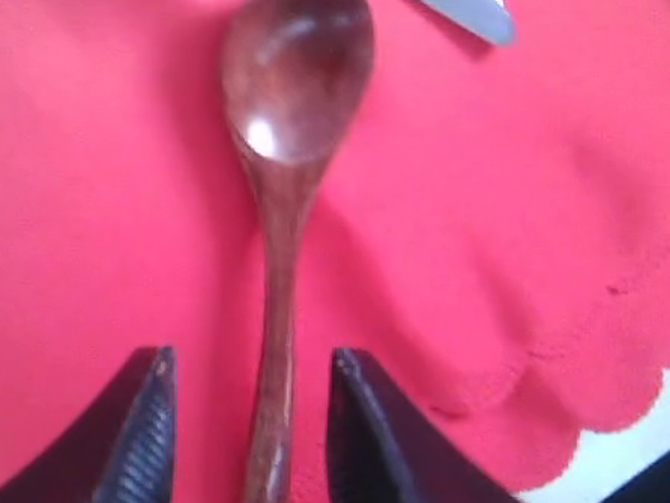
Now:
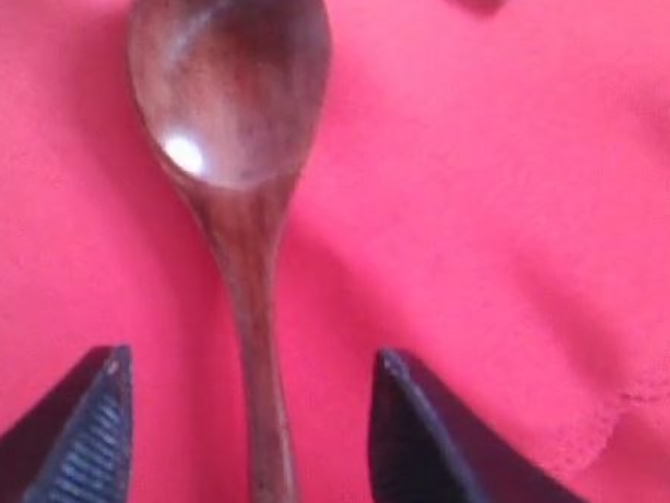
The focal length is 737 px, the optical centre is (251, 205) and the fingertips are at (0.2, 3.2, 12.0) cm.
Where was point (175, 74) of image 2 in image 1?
[254, 70]
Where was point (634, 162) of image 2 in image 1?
[561, 181]
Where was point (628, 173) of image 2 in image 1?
[556, 188]
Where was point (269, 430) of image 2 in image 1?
[280, 353]
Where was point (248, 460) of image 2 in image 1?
[258, 379]
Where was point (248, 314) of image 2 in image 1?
[278, 262]
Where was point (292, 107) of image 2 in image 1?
[334, 108]
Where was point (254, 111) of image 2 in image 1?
[306, 107]
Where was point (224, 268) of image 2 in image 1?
[266, 223]
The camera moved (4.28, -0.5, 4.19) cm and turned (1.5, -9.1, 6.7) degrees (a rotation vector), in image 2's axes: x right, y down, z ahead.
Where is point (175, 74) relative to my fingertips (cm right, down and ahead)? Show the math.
Same point in image 1: (254, 70)
Lens distortion: small
Without the rotation = (254, 70) rotated by (-1.5, 9.1, -6.7) degrees = (357, 82)
Shift in x = 357 − 175 = 182 px
Pixels from centre = 357 − 251 = 106 px
Depth = (focal length × move right − pixels from centre × move ahead) ÷ shift = (737 × 4.28 − 106 × 4.19) ÷ 182 = (3154.36 − 444.14) ÷ 182 = 2710.22 ÷ 182 = 14.9 cm
Right of the camera = (x − centre x) × depth ÷ focal length = (175 − 251) × 14.9 ÷ 737 = -1.5 cm
Down from the camera = (y − centre y) × depth ÷ focal length = (74 − 205) × 14.9 ÷ 737 = -2.6 cm
Offset = (right, down, depth) − fingertips = (-1.5, -2.6, 14.9) − (0.2, 3.2, 12.0) = (-1.7, -5.8, 2.9) cm
Would closing now pinch that exact spot? no
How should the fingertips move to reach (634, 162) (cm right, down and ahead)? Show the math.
Same point in image 1: (561, 181)
Lens distortion: small
Without the rotation = (561, 181) rotated by (-1.5, 9.1, -6.7) degrees = (705, 153)
Shift in x = 705 − 634 = 71 px
Pixels from centre = 705 − 251 = 454 px
Depth = (focal length × move right − pixels from centre × move ahead) ÷ shift = (737 × 4.28 − 454 × 4.19) ÷ 71 = (3154.36 − 1902.26) ÷ 71 = 1252.1 ÷ 71 = 17.6 cm
Right of the camera = (x − centre x) × depth ÷ focal length = (634 − 251) × 17.6 ÷ 737 = 9.1 cm
Down from the camera = (y − centre y) × depth ÷ focal length = (162 − 205) × 17.6 ÷ 737 = -1.0 cm
Offset = (right, down, depth) − fingertips = (9.1, -1.0, 17.6) − (0.2, 3.2, 12.0) = (8.9, -4.2, 5.6) cm
Would closing now pinch that exact spot? no
